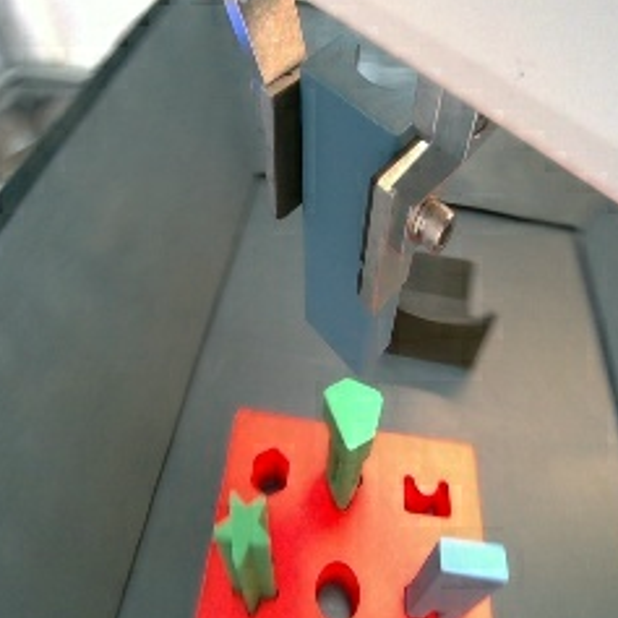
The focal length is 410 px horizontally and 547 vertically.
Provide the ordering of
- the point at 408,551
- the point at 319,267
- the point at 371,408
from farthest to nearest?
1. the point at 408,551
2. the point at 371,408
3. the point at 319,267

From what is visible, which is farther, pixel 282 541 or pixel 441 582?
pixel 282 541

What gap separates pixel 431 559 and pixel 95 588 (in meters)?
0.28

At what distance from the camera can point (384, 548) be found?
0.34 meters

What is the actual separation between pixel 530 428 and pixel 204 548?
0.36m

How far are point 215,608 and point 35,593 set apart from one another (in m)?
0.14

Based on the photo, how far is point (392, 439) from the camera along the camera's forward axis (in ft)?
1.27

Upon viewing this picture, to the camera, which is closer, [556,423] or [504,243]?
[556,423]

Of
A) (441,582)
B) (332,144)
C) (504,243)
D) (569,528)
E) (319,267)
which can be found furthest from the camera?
(504,243)

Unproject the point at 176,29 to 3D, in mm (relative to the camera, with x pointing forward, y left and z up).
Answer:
(577, 188, 295)

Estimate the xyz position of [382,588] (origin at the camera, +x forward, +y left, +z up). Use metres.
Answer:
(0.323, -0.059, -0.169)

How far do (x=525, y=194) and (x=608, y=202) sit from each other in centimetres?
12.9

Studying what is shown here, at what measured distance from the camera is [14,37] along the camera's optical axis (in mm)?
815

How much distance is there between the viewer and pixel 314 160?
13.8cm

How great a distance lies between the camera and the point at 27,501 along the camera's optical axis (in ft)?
1.04

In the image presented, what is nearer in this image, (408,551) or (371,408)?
(371,408)

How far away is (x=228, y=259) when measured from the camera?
1.837 ft

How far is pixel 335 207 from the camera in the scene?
142 millimetres

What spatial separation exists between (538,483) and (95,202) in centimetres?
51.2

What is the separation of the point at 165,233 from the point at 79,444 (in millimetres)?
205

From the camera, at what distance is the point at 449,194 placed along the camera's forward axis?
635mm

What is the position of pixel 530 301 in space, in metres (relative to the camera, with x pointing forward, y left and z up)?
(0.547, -0.298, 0.008)

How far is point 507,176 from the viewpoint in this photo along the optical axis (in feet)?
2.21
